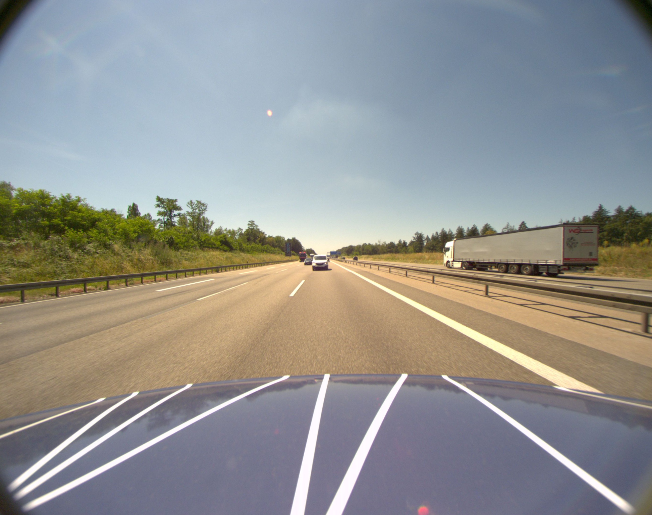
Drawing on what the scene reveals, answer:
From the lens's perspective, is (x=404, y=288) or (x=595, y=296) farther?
(x=404, y=288)

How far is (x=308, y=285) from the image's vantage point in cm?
1338

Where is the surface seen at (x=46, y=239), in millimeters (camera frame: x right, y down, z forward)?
(-22539, -1661, 18350)

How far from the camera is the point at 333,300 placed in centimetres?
858

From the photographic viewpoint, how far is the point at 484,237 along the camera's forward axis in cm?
2447

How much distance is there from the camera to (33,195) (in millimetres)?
17556

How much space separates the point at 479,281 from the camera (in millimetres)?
7899

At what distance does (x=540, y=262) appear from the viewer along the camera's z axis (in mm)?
18002

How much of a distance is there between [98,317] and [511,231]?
28.0 metres

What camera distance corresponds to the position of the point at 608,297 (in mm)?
4160

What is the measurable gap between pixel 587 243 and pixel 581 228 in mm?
1057

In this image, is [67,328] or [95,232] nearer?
[67,328]

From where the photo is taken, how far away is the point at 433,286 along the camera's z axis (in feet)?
35.8

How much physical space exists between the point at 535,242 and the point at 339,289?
18.3m

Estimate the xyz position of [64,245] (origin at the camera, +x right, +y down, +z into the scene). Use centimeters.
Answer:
(-1920, -110, 1671)

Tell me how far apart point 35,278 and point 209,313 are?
1341 cm

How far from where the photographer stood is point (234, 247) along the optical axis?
59961mm

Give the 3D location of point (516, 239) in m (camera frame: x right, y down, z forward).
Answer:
(16.90, -1.87, 20.50)

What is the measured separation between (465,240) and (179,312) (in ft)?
97.0

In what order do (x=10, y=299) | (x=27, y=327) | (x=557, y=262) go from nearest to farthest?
(x=27, y=327) → (x=10, y=299) → (x=557, y=262)

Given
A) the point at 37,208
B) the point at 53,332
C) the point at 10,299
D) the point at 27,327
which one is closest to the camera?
the point at 53,332

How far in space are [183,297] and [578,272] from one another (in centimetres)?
2409
